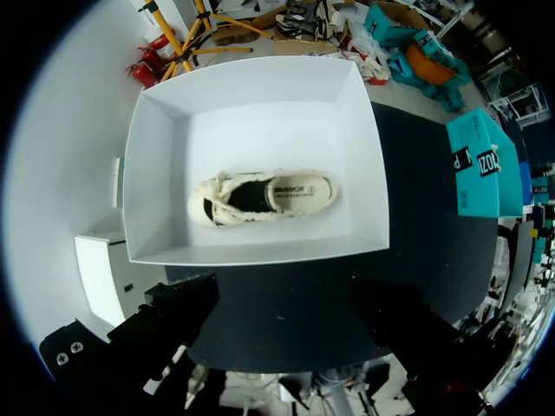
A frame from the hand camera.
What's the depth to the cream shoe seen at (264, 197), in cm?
~26.5 cm
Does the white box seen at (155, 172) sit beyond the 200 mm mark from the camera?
yes
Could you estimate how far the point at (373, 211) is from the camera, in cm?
~24.3 cm
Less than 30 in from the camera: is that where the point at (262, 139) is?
yes
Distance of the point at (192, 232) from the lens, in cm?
~34.0 cm
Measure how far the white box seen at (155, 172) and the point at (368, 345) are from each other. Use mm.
~638 mm
